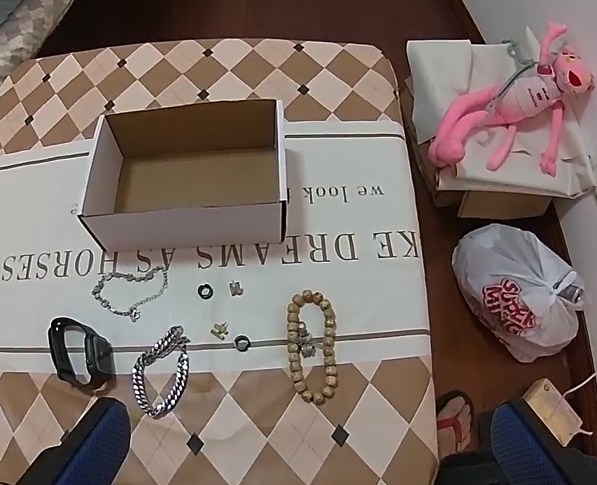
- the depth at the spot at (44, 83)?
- That's 51.7 centimetres.
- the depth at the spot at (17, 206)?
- That's 42.4 centimetres.
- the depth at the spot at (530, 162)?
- That's 80.9 centimetres.
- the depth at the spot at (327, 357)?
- That's 36.2 centimetres.
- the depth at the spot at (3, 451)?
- That's 30.4 centimetres.
